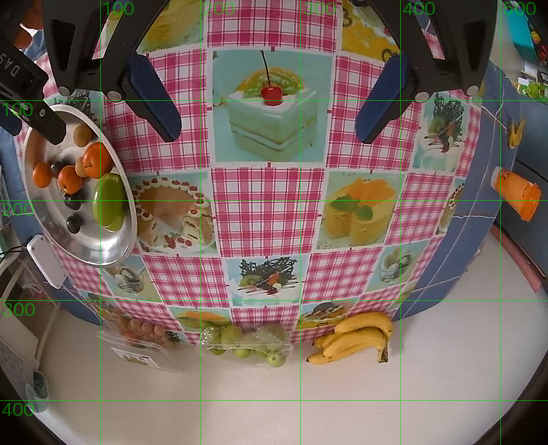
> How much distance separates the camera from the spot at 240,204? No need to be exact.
approx. 235 millimetres
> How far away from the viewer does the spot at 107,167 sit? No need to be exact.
approx. 169 millimetres
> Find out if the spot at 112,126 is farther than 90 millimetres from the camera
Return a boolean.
true
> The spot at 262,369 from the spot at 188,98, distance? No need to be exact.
approx. 536 millimetres
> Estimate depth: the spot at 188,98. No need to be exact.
approx. 171 millimetres
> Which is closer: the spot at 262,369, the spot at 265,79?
the spot at 265,79
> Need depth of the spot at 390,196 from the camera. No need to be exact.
approx. 249 millimetres
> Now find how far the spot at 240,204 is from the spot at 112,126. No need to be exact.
approx. 175 millimetres
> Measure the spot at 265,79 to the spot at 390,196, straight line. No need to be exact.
approx. 212 millimetres
